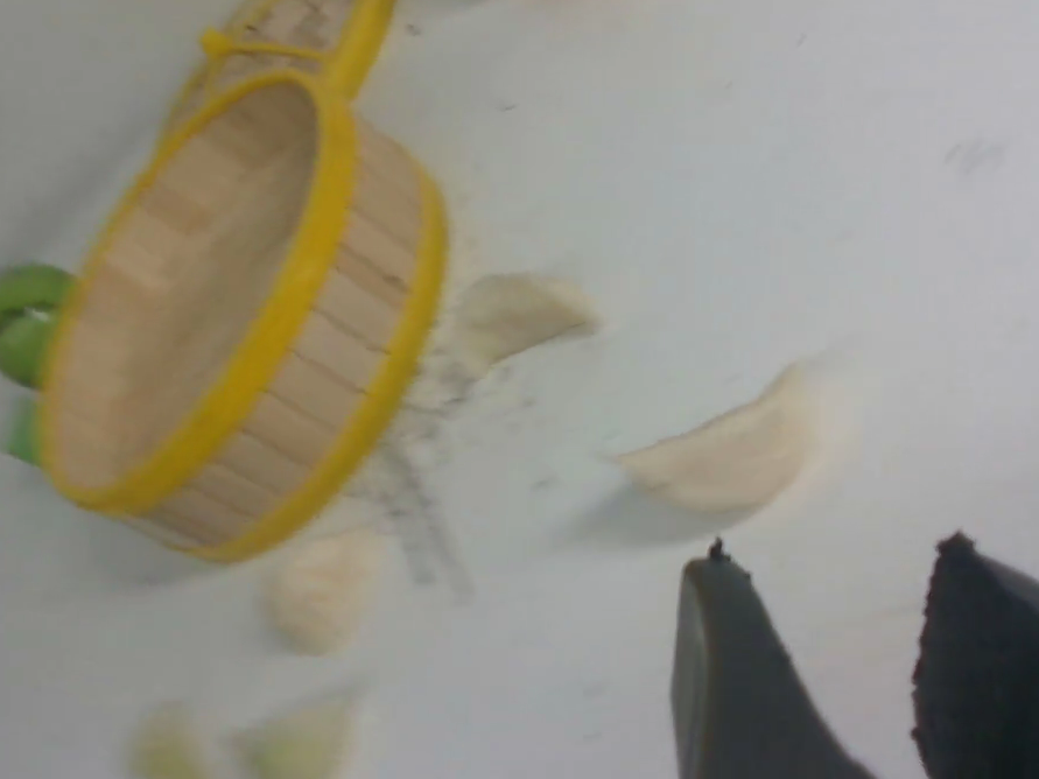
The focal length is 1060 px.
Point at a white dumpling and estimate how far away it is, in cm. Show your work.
Position in the image: (720, 468)
Edges: (660, 497), (815, 415)
Span in pixels = √((815 - 660)² + (497 - 415)²) = 175 px
True span ≈ 4.6 cm
Depth = focal length × true span / span in pixels = 1060 × 4.6 / 175 = 27.9 cm
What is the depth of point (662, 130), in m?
0.38
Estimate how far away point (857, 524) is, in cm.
25.4
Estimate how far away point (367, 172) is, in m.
0.42
